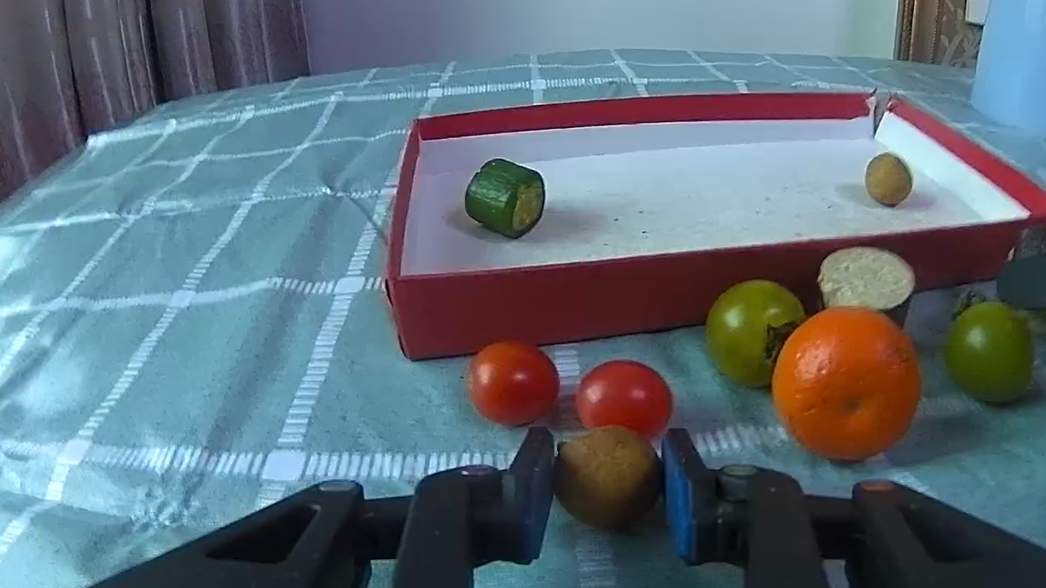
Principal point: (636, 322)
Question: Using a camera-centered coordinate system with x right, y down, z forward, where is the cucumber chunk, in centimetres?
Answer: (-4.6, -4.0, 27.4)

